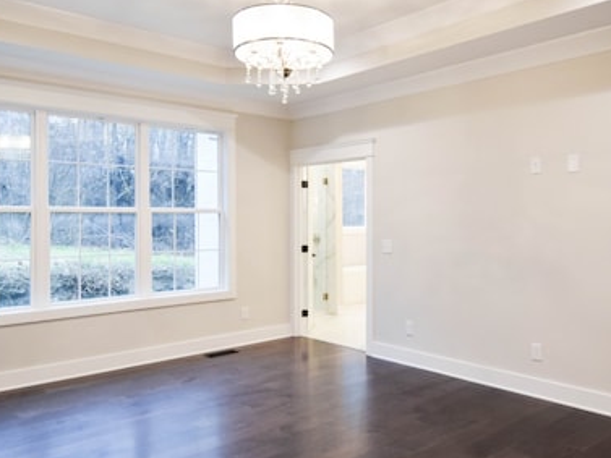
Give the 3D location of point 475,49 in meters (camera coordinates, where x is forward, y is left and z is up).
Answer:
(4.06, -1.34, 1.41)

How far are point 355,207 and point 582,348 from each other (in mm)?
5599

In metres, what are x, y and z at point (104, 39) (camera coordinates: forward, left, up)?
(4.50, 1.65, 1.57)

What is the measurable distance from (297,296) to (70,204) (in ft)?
8.77

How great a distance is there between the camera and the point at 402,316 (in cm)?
511

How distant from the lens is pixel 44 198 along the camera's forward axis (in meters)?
4.82

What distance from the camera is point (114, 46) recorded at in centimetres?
457

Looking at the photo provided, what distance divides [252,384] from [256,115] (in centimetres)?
306

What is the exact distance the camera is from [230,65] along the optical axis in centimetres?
519

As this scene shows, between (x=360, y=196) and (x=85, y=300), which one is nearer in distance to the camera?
(x=85, y=300)

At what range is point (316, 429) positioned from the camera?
3522mm

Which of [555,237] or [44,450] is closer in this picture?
[44,450]

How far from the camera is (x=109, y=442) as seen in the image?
3.42m

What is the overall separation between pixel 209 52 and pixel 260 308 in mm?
2844

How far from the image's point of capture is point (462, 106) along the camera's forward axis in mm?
4542

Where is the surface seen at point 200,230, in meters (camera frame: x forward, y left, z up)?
(5.89, 1.13, -0.01)

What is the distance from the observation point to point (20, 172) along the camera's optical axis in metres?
4.76

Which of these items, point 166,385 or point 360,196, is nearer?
point 166,385

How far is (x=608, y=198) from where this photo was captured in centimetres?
360

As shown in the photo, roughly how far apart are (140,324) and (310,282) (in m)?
2.03

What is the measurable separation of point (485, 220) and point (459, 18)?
5.34 feet

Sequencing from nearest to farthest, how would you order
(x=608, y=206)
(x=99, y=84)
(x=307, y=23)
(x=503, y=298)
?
(x=307, y=23), (x=608, y=206), (x=503, y=298), (x=99, y=84)

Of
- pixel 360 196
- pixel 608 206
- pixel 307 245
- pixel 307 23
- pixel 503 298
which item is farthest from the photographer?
pixel 360 196
